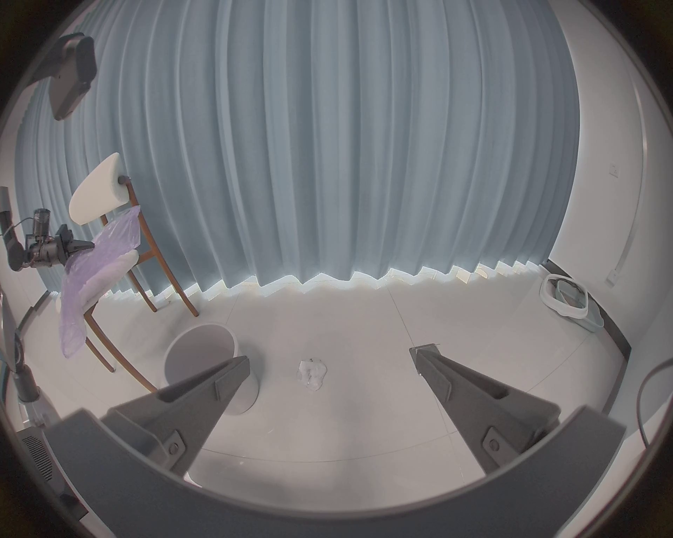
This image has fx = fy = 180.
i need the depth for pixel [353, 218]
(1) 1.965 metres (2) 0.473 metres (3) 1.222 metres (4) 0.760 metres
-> 4
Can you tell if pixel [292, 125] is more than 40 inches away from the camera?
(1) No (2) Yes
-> 1
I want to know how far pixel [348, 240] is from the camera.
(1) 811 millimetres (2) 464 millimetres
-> 1
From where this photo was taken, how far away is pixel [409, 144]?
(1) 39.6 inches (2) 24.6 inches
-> 2
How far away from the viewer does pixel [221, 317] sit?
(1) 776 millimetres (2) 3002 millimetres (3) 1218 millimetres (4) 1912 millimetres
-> 1
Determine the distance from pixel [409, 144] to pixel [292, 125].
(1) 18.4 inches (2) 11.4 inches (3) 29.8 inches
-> 1
